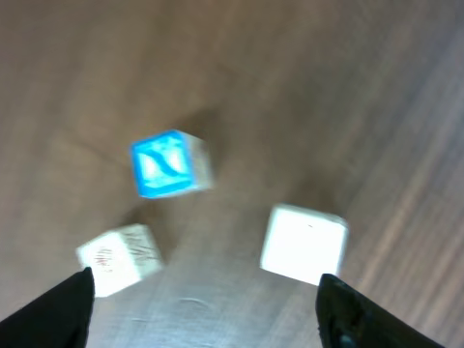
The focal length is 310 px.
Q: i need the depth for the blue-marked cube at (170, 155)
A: 16.4 centimeters
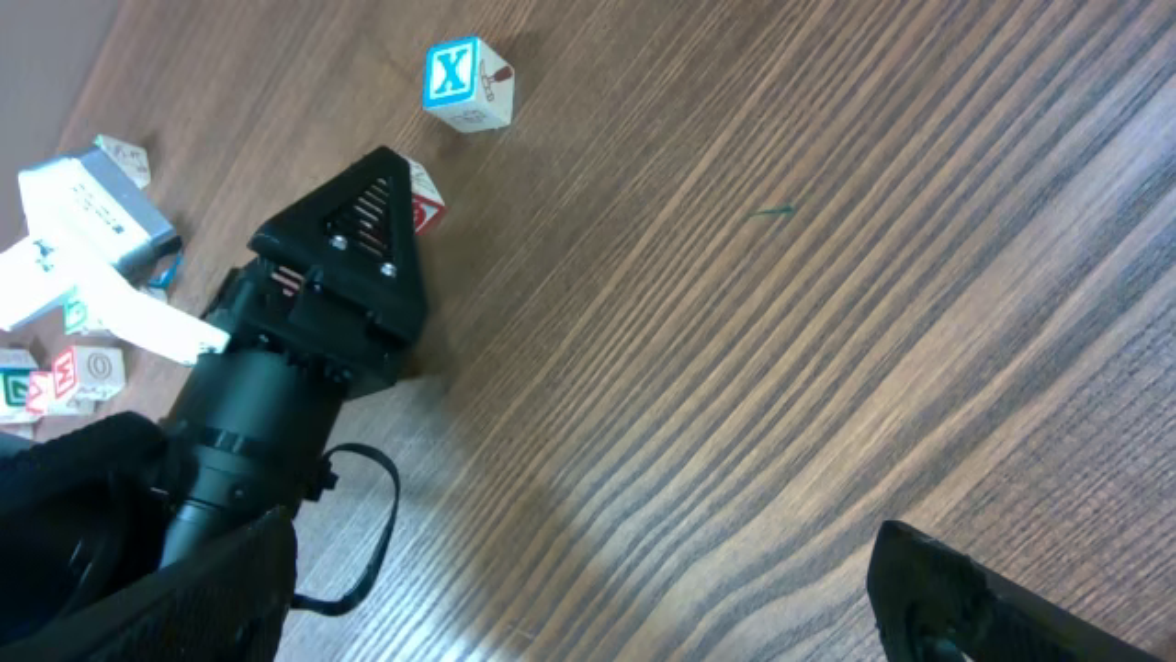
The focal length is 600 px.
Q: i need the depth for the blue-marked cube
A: 26.1 centimeters
